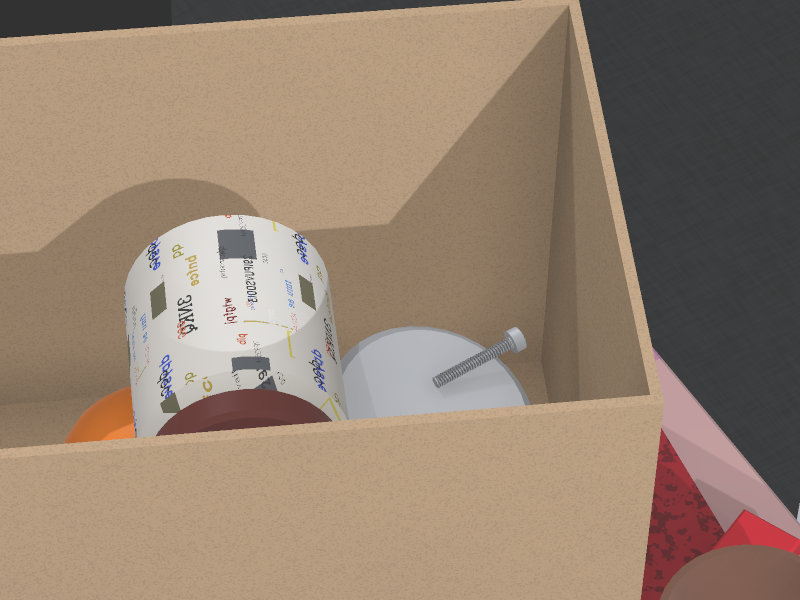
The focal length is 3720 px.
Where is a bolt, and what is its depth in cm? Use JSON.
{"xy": [484, 356], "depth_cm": 145.2}
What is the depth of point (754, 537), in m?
1.504
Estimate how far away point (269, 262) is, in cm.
141.1
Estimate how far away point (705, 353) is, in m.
2.688
